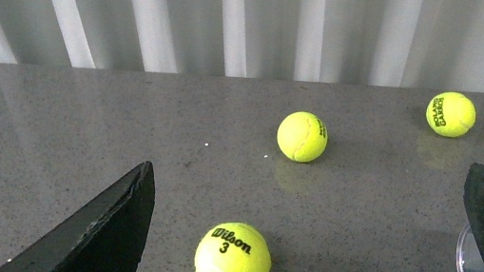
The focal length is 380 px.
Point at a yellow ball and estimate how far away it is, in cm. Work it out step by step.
Pixel: (232, 262)
Endpoints: (195, 262), (270, 262)
Span in the image = 270 − 195 = 75 px
Real span ≈ 6.8 cm
Depth = focal length × real span / span in the image = 380 × 6.8 / 75 = 34.5 cm
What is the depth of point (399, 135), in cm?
59.2
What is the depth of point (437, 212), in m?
0.458
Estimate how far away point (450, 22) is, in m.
0.665
